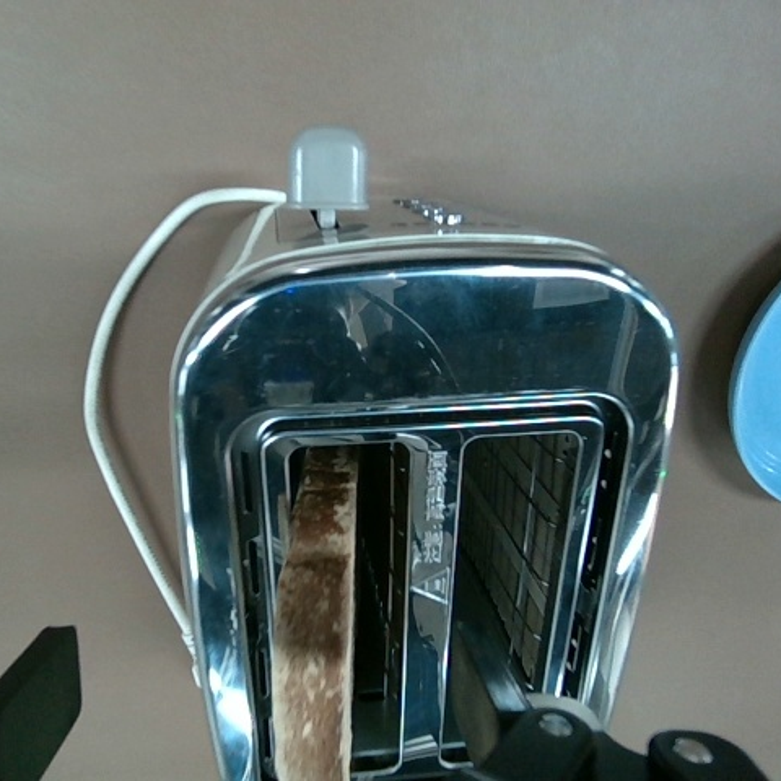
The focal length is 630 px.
Operator question: is the plate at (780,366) to the gripper's left in this view? Return JSON.
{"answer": false}
By how much should the gripper move forward to bring its tips level with the plate? I need it in inches. Return JSON.
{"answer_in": 8.5}
